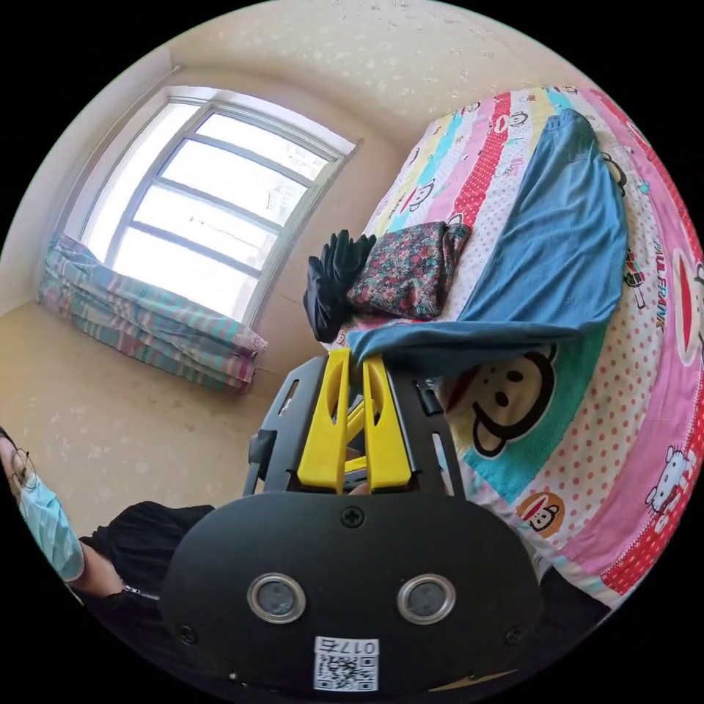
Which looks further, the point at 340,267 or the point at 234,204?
the point at 234,204

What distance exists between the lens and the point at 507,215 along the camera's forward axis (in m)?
0.30

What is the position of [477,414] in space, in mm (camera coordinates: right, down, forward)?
(194, 87, 274)

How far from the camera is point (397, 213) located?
0.71 metres

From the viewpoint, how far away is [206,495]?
56.4cm

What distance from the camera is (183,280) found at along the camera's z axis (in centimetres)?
109.0

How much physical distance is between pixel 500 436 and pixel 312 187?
5.824 feet

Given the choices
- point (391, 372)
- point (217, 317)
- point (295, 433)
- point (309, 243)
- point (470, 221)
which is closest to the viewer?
point (295, 433)

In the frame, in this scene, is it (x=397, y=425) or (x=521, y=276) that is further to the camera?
(x=521, y=276)

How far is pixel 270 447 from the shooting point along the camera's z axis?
68 mm

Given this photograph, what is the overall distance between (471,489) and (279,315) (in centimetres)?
133.5

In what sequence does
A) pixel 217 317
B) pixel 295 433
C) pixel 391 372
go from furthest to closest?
pixel 217 317, pixel 391 372, pixel 295 433

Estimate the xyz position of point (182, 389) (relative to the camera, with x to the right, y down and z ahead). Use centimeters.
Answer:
(-106.8, 19.5, 102.6)

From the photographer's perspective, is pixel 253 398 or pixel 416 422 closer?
pixel 416 422

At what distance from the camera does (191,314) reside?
34.16 inches

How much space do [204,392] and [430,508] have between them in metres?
1.48

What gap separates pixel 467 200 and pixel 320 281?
49.7 cm

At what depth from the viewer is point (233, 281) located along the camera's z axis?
126.8cm

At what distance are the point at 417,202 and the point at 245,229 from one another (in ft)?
3.92

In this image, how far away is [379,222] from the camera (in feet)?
2.63

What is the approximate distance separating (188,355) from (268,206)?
1140mm

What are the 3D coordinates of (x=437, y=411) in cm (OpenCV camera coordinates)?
(3.6, 2.2, 7.9)

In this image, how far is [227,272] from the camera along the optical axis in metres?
1.23
